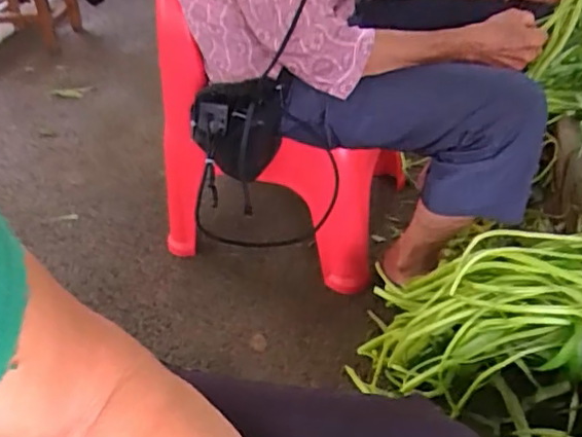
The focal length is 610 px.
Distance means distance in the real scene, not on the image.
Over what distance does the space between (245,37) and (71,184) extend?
789 millimetres

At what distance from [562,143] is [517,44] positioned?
0.481 meters

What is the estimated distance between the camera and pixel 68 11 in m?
2.362

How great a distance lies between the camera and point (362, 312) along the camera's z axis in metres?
1.076

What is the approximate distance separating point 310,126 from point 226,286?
1.229ft

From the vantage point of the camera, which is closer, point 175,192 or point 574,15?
point 574,15

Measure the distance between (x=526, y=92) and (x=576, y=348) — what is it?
31.0 centimetres

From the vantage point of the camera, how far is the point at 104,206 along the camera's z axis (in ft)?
4.681

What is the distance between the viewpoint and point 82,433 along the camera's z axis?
0.276 meters

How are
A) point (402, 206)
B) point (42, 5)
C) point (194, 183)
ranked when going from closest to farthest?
1. point (194, 183)
2. point (402, 206)
3. point (42, 5)

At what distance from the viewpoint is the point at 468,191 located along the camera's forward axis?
0.856 metres

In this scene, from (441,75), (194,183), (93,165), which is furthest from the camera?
(93,165)

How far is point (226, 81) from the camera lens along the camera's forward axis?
93.3 centimetres

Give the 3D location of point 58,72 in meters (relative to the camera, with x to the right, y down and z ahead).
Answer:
(-0.826, -0.518, 2.080)

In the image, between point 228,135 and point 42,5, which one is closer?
point 228,135

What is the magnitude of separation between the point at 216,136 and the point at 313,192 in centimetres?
19.1

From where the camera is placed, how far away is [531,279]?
31.81 inches

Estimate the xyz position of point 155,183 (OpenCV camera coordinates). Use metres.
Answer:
(-0.329, -0.085, 1.448)

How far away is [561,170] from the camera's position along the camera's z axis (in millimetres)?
1310

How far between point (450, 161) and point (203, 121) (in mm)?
393

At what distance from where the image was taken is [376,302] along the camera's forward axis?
1074mm

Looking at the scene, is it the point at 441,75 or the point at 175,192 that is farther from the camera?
the point at 175,192

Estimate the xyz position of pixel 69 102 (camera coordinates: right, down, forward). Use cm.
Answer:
(-70.9, -37.2, 188.2)
